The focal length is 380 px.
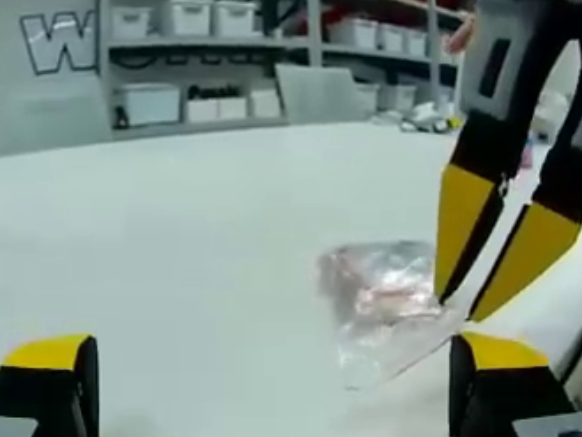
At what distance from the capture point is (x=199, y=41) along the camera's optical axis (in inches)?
83.85

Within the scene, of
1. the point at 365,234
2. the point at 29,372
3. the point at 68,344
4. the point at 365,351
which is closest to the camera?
the point at 29,372

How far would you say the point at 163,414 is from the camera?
124mm

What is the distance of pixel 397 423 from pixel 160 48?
2.810m

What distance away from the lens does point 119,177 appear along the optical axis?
1.831ft

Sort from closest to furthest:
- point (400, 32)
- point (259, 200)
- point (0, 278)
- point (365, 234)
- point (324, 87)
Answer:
point (0, 278)
point (365, 234)
point (259, 200)
point (324, 87)
point (400, 32)

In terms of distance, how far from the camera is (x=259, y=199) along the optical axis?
1.415 ft

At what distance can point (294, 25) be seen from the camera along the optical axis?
9.935 feet

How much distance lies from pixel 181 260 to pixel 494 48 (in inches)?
9.25

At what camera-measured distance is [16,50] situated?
1943 millimetres

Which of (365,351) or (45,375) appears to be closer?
(45,375)

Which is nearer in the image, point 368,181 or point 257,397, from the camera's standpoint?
point 257,397

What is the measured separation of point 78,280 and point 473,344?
0.233 m

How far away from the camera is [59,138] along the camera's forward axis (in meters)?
1.176

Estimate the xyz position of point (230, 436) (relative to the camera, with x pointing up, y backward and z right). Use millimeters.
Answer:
(-78, -117, -20)

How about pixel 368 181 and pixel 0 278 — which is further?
pixel 368 181

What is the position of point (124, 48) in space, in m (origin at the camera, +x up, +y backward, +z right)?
(1.139, -2.191, -1.133)

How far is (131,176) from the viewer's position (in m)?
0.569

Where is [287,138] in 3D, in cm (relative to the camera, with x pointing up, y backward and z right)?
(22.2, -103.6, -0.9)

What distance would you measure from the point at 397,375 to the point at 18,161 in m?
1.023

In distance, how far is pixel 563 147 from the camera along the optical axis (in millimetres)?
103

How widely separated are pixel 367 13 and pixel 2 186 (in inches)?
142.14

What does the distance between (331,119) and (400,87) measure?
5.012 feet
